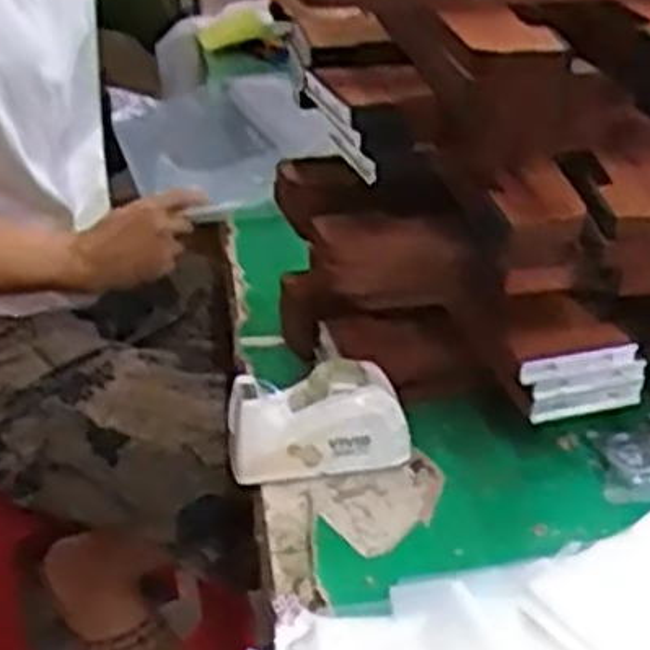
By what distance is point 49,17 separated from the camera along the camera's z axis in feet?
3.747

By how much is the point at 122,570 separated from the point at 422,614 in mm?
677

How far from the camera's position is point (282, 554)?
700 mm

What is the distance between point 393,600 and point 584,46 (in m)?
0.406

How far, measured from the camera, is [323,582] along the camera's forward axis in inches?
26.35

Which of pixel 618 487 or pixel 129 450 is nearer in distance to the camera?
pixel 618 487

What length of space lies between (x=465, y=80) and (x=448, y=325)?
20.6 cm

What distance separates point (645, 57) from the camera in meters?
0.703

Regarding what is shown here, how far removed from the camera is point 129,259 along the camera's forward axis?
1.124 metres

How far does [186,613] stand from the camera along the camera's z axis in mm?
1669

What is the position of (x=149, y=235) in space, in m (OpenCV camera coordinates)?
(-0.165, -0.084, 1.127)

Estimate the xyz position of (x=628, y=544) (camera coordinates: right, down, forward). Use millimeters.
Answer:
(172, 124, 645)

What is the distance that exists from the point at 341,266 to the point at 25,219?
438mm

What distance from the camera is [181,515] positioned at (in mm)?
1121

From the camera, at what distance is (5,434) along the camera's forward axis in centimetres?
111.5

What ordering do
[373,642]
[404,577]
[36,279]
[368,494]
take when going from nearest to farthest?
1. [373,642]
2. [404,577]
3. [368,494]
4. [36,279]

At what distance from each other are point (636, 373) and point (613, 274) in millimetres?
92

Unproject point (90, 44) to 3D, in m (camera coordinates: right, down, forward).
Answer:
(-0.238, -0.284, 1.240)

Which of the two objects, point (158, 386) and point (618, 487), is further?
point (158, 386)

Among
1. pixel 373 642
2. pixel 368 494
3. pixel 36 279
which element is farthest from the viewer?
pixel 36 279

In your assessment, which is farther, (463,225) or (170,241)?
(170,241)

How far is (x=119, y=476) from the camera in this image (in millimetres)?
1086

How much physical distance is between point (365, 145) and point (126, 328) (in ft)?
2.155
